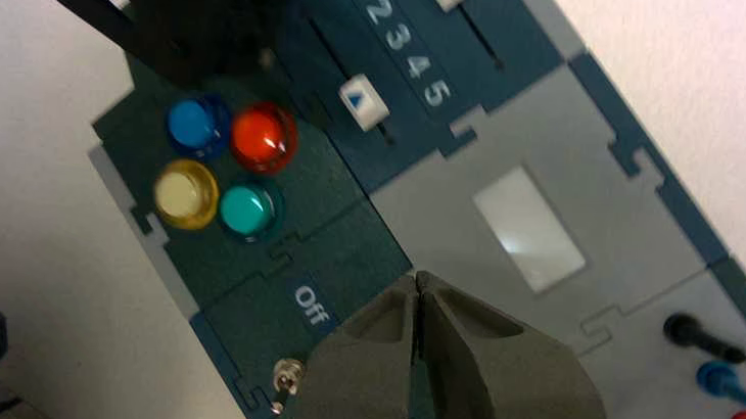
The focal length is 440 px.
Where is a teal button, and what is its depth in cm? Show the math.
Position in the image: (246, 202)
Edges: (221, 212), (273, 208)
Size in pixels = sqrt((273 - 221)^2 + (212 - 208)^2) = 52 px
Actual size: about 2.4 cm
Distance from the camera = focal length * actual size / size in pixels = 440 * 2.4 / 52 = 20.3 cm
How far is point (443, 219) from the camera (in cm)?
18.9
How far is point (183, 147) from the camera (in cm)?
20.6
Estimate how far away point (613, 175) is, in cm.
17.7
